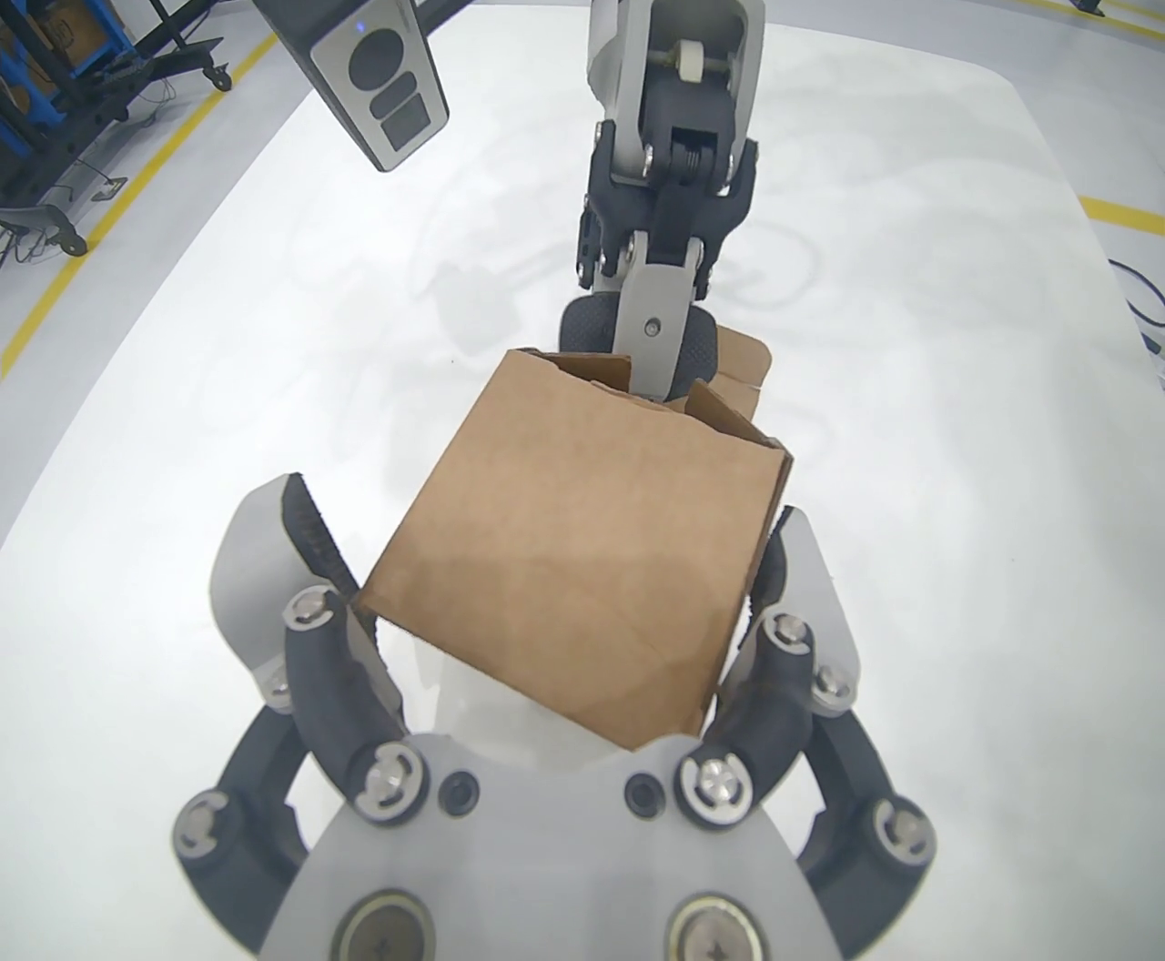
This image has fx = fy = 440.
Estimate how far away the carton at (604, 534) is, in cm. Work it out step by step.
Physical size: about 8.0 cm
Edge pixels: (447, 447), (740, 609)
Apparent size = sqrt((740 - 447)^2 + (609 - 447)^2) = 335 px
Distance = focal length * physical size / apparent size = 440 * 8.0 / 335 = 10.5 cm
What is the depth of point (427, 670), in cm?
16.8
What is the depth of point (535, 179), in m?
0.279
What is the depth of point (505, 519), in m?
0.105
